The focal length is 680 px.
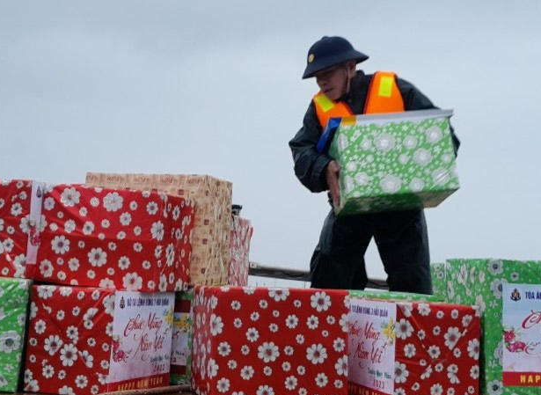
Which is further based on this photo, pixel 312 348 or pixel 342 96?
pixel 342 96

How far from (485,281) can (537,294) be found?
20 centimetres

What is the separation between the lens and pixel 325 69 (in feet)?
11.9

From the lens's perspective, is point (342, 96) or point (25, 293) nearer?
point (25, 293)

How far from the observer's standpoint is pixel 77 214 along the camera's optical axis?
107 inches

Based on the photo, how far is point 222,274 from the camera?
11.5 feet

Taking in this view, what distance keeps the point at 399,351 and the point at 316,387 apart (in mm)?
353

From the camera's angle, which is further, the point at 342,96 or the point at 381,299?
the point at 342,96

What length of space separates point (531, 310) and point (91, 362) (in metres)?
1.69

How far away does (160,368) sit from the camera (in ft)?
9.63

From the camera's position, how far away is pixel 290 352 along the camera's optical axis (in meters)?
2.56

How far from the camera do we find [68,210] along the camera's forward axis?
2713mm

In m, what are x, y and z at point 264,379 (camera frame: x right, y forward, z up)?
(-0.02, 2.53, -0.69)

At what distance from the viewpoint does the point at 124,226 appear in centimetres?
271

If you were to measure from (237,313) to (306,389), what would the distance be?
0.39 metres

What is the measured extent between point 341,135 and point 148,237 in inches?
41.4

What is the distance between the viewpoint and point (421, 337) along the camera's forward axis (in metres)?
2.48

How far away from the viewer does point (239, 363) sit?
2.52 metres

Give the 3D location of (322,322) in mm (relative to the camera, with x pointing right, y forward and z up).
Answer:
(199, 2585, -479)

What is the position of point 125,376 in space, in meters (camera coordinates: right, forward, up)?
(-0.58, 2.68, -0.71)

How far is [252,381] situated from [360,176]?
1.09 metres
